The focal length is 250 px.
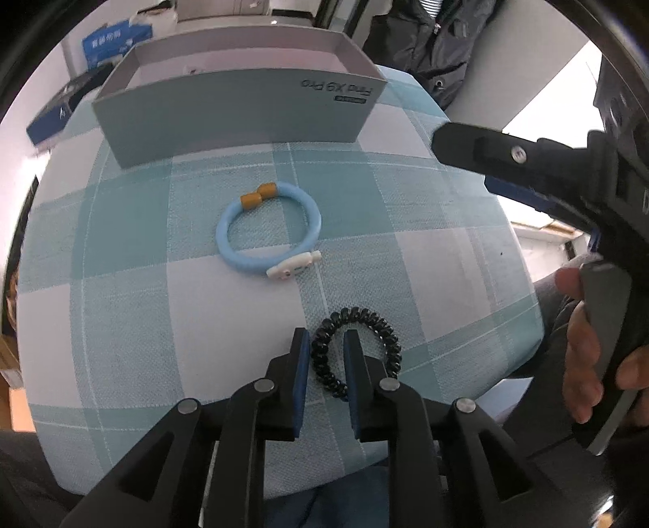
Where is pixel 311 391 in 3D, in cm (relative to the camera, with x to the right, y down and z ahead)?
(-0.7, 5.9, 12.0)

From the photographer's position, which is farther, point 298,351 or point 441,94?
point 441,94

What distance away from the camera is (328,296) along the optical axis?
13.9 centimetres

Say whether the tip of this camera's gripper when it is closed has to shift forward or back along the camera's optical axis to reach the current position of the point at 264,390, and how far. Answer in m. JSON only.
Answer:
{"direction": "back", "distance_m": 0.059}

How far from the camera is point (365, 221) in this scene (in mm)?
160

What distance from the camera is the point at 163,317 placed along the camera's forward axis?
110mm

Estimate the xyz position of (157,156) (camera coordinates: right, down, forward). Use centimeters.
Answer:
(-11.5, -8.3, 12.9)

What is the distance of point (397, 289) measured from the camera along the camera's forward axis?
0.152 m

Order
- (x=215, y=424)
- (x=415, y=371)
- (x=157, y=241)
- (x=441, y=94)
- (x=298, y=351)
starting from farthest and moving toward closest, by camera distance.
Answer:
(x=441, y=94)
(x=415, y=371)
(x=157, y=241)
(x=298, y=351)
(x=215, y=424)

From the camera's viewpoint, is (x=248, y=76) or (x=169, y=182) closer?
(x=248, y=76)

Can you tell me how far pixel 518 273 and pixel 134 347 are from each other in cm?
31.0

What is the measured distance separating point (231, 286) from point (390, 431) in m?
0.102

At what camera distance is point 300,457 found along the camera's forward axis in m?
0.107

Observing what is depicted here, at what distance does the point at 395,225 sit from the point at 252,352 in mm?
123

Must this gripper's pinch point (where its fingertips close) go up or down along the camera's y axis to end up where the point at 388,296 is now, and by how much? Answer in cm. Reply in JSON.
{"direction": "up", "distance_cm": 2.3}

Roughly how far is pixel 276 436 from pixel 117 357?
102 mm

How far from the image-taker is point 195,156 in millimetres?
141

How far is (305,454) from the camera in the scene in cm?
10.9

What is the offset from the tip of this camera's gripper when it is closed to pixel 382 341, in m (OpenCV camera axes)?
(0.034, 0.002, 0.007)

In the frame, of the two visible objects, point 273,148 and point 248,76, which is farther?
point 273,148

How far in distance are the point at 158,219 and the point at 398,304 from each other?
0.156 m

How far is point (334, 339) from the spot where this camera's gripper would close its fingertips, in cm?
0.6

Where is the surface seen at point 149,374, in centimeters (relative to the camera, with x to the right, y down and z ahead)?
(-9.1, 5.0, 9.9)

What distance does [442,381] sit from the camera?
0.142 meters

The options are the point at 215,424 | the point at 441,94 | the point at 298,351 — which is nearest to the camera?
the point at 215,424

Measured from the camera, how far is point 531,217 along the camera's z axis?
647 mm

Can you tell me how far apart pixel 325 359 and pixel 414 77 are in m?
0.489
